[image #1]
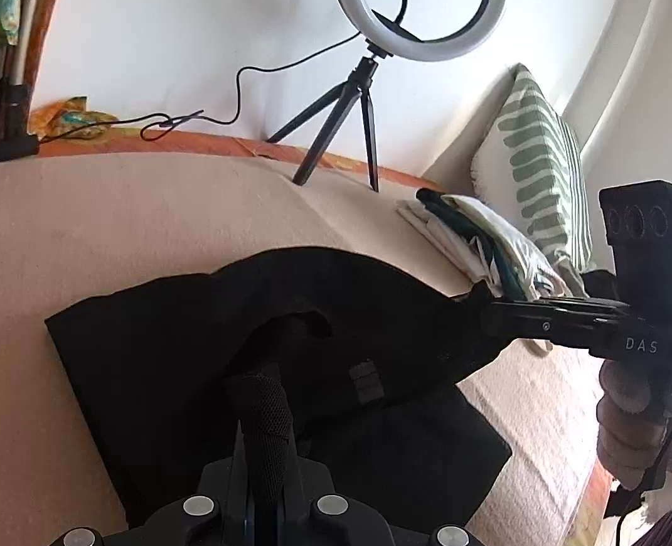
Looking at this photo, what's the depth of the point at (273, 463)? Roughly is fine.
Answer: 9 cm.
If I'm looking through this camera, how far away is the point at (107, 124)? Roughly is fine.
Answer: 38 cm.
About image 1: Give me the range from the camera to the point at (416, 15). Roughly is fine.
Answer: 56 cm.
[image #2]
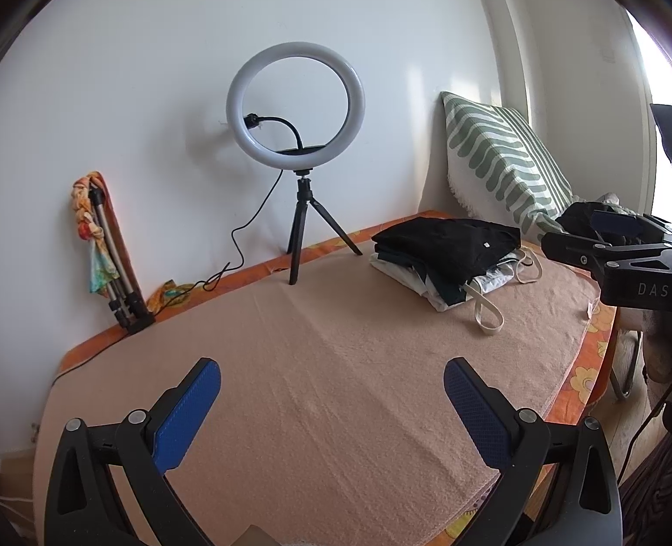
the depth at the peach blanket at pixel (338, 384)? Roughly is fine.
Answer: 28 cm.
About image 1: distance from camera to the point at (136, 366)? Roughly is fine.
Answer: 17 cm.
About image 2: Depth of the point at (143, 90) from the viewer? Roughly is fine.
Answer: 33 cm.
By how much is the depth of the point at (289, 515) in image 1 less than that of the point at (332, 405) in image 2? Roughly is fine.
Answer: 19 cm.
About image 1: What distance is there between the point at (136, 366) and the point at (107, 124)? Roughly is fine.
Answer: 36 cm.
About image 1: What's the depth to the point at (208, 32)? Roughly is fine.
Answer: 40 cm.
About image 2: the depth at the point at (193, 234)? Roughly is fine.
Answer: 51 cm.
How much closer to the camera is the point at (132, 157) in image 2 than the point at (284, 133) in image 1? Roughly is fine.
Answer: 18 cm.
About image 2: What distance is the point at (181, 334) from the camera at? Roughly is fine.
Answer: 41 cm.
